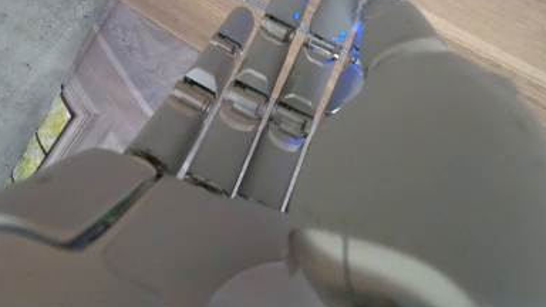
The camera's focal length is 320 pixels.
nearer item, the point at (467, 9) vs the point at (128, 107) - The point at (467, 9).
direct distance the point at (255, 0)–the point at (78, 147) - 41.6 cm.
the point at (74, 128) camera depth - 53.4 cm.
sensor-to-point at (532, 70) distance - 16.3 cm.
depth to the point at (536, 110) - 18.7 cm.
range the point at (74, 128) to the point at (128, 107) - 9.9 cm.
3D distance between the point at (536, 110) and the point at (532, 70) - 3.5 cm.
